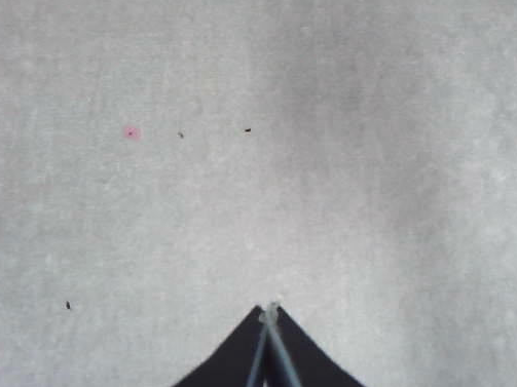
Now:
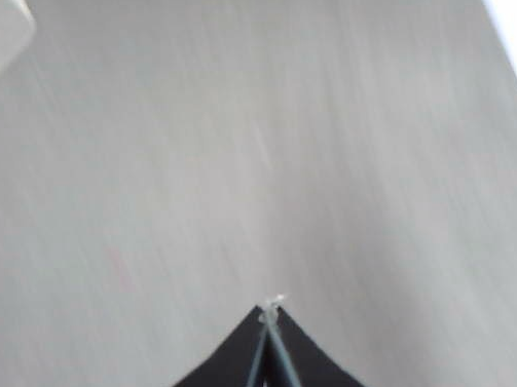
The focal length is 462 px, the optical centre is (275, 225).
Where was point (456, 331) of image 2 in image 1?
[474, 195]
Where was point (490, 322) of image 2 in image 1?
[509, 186]
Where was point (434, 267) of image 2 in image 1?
[459, 129]
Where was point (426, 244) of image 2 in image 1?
[453, 103]
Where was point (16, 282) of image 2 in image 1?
[19, 149]
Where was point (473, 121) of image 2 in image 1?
out of view
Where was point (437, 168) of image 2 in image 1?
[475, 12]
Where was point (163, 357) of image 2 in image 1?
[182, 225]
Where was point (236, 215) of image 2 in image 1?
[249, 70]
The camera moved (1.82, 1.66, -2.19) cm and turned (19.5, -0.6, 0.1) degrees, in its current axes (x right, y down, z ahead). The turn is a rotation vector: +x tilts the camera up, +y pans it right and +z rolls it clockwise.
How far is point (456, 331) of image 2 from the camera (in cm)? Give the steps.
Match in image 1: (474, 195)
Lens distortion: small
Corrected for the turn = (474, 195) rotated by (-19.5, 0.6, -0.1) degrees = (487, 355)
Shift in x = 487 − 456 = 31 px
Pixels from centre = 487 − 275 = 212 px
Depth = (focal length × move right − pixels from centre × move ahead) / shift = (462 × 1.82 − 212 × (-2.19)) / 31 = (840.84 − (-464.28)) / 31 = 1305.12 / 31 = 42.1 cm
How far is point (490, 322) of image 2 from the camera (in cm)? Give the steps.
Match in image 1: (509, 186)
Lens distortion: small
Corrected for the turn = (509, 186) rotated by (-19.5, 0.6, -0.1) degrees = (522, 346)
Shift in x = 522 − 490 = 32 px
Pixels from centre = 522 − 275 = 247 px
Depth = (focal length × move right − pixels from centre × move ahead) / shift = (462 × 1.82 − 247 × (-2.19)) / 32 = (840.84 − (-540.93)) / 32 = 1381.77 / 32 = 43.2 cm
